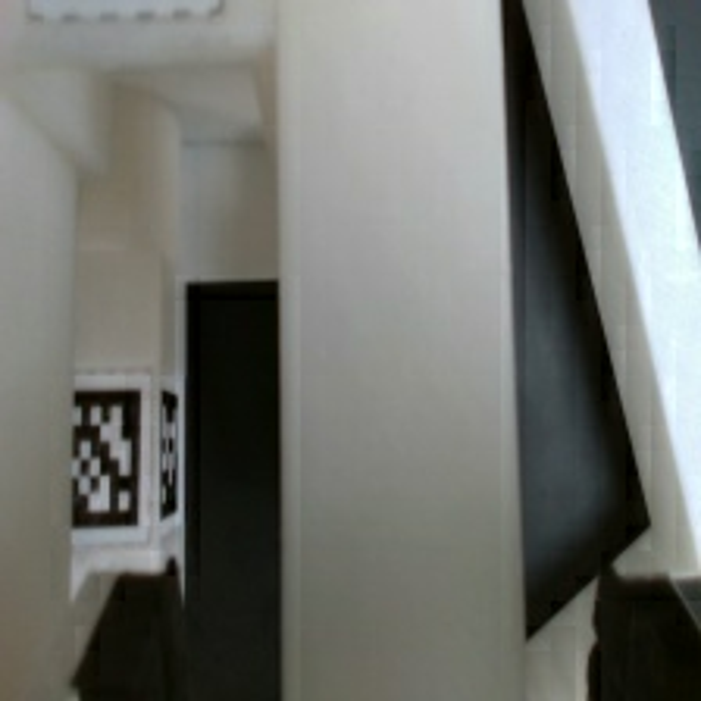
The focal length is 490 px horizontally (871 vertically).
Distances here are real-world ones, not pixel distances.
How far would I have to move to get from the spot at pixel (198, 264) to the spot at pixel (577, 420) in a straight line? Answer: around 142mm
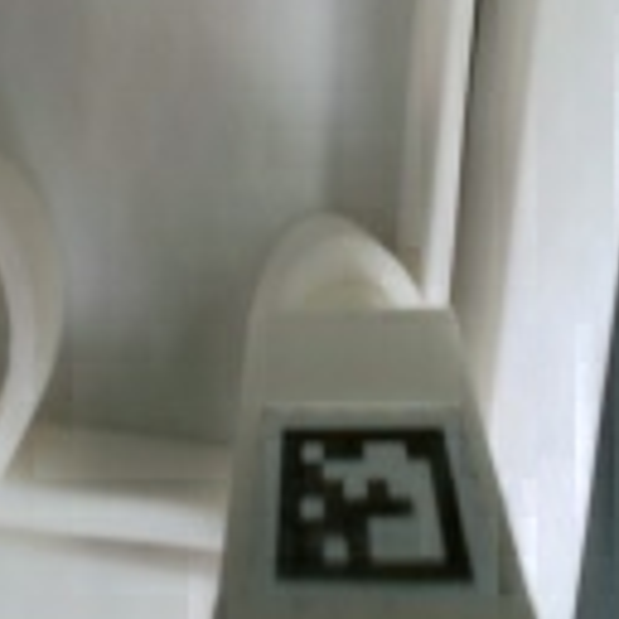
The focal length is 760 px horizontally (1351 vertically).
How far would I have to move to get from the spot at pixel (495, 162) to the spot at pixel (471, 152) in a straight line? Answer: around 11mm
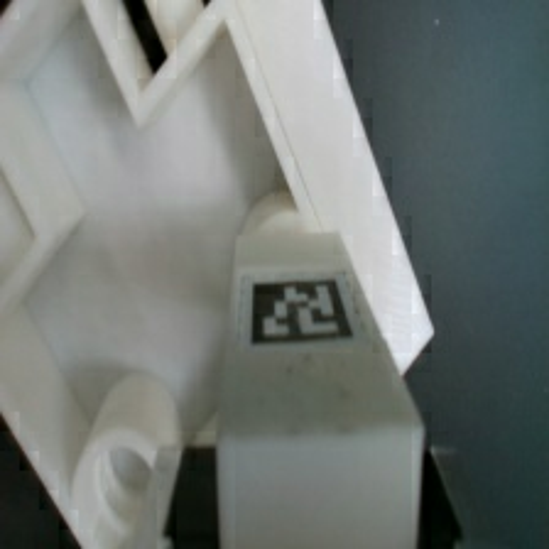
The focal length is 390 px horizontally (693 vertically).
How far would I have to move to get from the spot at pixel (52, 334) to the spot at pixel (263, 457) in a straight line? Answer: around 121mm
